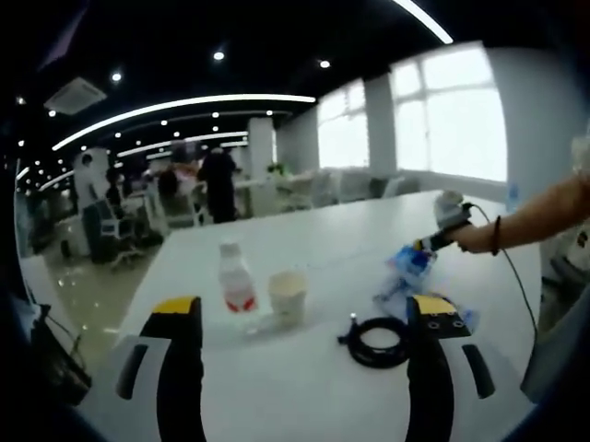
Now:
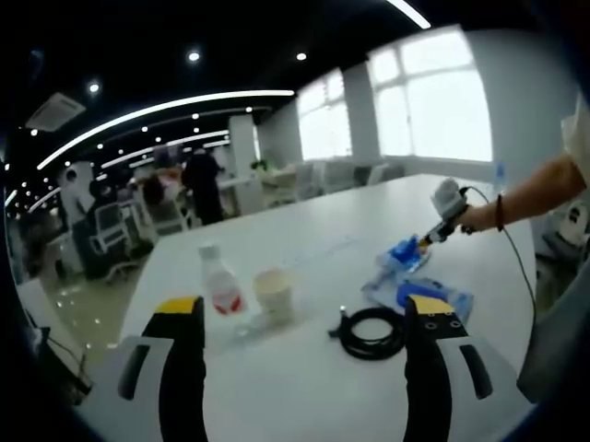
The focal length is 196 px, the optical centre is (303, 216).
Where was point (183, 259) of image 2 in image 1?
[195, 254]
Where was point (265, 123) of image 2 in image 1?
[285, 128]
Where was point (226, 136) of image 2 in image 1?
[244, 137]
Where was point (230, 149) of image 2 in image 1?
[248, 151]
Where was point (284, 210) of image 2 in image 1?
[297, 215]
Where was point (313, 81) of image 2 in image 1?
[335, 90]
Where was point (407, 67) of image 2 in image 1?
[429, 82]
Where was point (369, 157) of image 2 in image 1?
[385, 170]
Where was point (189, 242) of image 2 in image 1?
[200, 238]
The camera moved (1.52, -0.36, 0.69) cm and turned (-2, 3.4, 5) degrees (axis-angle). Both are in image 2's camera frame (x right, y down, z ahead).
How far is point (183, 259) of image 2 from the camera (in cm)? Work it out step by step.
Same point in image 1: (195, 254)
Lens distortion: too large to triangulate
Estimated depth ~ 58.9 cm
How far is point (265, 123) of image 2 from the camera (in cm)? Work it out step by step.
Same point in image 1: (285, 128)
Lens distortion: too large to triangulate
Estimated depth ~ 604.5 cm
